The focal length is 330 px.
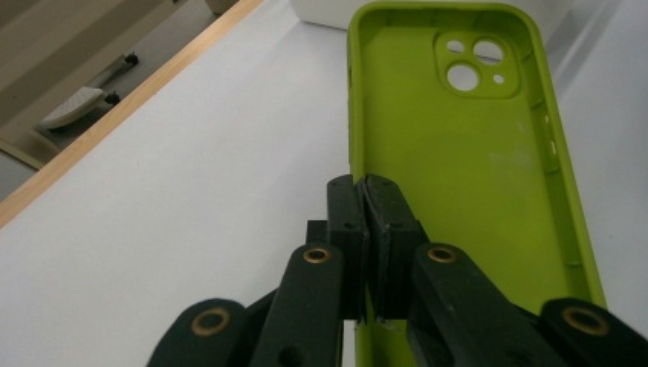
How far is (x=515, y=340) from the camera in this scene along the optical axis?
47 mm

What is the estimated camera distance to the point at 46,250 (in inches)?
12.31

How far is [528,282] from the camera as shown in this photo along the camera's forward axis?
0.309 feet

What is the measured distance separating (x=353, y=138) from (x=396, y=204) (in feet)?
0.089

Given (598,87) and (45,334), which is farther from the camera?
(45,334)

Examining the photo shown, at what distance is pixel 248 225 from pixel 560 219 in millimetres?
202

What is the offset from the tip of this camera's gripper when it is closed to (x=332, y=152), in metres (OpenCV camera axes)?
(-0.003, -0.032, 0.153)

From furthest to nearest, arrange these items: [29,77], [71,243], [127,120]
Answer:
[29,77] > [127,120] > [71,243]

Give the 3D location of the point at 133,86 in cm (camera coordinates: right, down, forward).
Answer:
(-99.7, -50.6, 172.1)

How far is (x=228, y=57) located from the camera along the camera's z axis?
1.308 ft

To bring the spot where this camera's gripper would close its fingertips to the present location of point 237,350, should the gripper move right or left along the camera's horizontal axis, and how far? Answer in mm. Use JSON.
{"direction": "left", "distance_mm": 23}

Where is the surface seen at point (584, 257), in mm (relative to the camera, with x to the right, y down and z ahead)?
(72, 21, 91)

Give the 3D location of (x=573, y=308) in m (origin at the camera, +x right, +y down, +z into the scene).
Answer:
(0.042, 0.021, 0.055)

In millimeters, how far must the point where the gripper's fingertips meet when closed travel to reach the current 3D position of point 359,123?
29

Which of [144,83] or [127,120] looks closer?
[127,120]

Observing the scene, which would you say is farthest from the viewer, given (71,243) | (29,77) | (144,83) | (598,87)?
(29,77)

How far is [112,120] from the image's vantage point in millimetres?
444

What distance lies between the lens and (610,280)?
163mm

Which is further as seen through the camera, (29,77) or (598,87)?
(29,77)

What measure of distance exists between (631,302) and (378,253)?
160 millimetres

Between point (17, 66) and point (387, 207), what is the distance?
4.793 feet

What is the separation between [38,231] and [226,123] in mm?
219

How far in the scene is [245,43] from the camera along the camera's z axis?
0.405 m

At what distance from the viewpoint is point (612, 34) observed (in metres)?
0.241

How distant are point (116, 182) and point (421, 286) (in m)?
0.354

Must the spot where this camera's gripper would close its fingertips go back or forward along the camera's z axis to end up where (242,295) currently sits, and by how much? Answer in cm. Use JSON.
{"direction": "forward", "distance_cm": 11.0}

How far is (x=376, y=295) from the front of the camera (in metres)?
0.079
